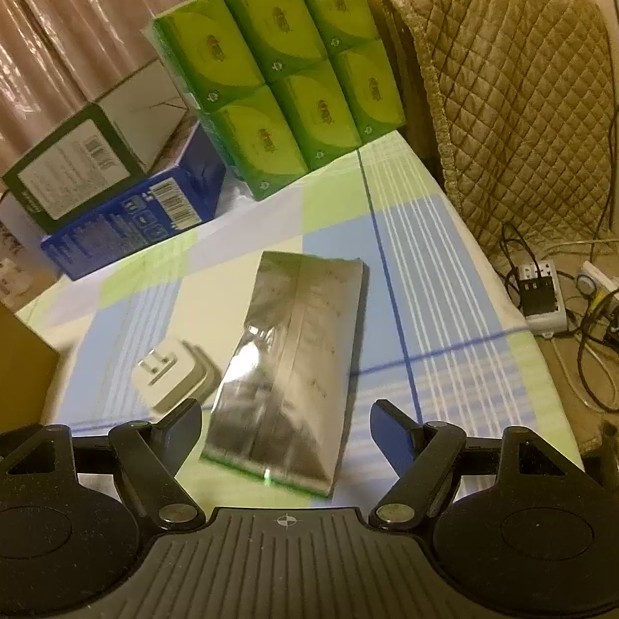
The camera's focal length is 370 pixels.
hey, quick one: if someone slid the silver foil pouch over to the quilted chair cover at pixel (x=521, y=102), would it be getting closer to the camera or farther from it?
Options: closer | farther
farther
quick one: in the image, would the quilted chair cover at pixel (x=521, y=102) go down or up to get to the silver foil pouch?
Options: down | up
down
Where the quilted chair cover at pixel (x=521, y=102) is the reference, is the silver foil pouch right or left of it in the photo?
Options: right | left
left
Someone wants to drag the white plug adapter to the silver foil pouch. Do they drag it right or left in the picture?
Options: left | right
right
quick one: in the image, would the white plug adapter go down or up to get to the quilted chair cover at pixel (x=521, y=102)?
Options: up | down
up
